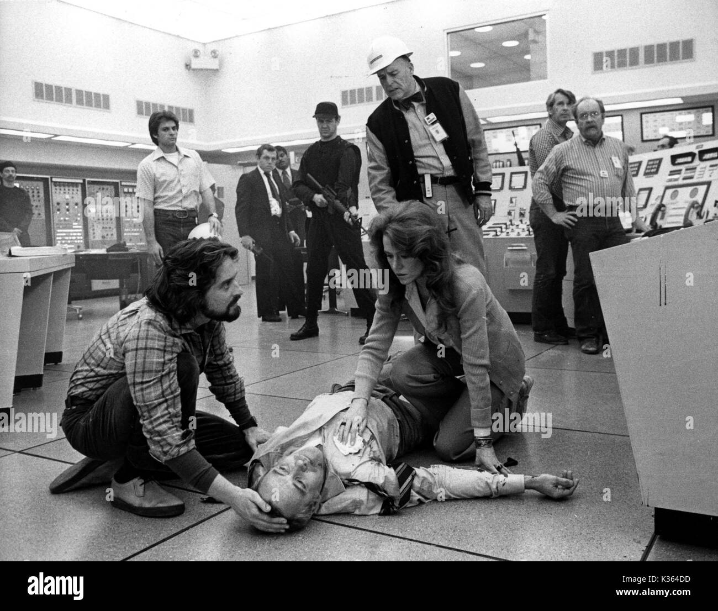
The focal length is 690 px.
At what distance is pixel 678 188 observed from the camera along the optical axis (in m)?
5.08

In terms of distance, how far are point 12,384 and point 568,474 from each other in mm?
2296

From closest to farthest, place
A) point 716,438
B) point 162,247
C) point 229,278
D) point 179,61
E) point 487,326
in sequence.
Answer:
point 716,438 → point 229,278 → point 487,326 → point 162,247 → point 179,61

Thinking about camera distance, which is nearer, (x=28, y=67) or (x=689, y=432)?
(x=689, y=432)

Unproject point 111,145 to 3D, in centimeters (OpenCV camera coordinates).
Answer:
(-395, -255, 1105)

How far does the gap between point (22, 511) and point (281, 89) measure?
10.3 m

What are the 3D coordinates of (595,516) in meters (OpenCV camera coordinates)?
(0.61, 0.55, 1.79)

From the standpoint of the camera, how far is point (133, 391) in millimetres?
1729

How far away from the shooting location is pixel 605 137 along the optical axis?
13.4 feet

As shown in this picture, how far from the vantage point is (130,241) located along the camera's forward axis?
39.3 feet

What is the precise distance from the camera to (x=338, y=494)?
186cm

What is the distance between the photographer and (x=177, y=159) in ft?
14.7

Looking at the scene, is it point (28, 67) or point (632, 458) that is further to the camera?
point (28, 67)

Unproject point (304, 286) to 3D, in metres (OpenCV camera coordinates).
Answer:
(-0.53, -0.19, 6.73)

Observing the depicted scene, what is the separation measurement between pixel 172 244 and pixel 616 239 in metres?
2.77

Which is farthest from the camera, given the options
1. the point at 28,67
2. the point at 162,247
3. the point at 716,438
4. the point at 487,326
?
the point at 28,67

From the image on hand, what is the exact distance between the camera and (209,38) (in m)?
11.9

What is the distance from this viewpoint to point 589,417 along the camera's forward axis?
2.76 meters

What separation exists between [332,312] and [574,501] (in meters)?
5.06

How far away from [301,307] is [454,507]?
191 inches

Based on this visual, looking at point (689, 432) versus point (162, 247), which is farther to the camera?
point (162, 247)

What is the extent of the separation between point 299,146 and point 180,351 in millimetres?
10300

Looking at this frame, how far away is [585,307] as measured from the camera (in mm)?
4238
